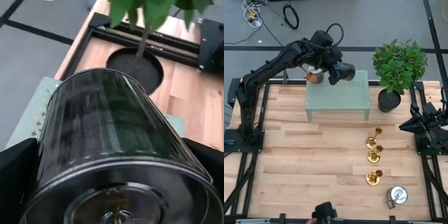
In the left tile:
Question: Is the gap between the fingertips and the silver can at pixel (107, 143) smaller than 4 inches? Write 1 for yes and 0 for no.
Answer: 1

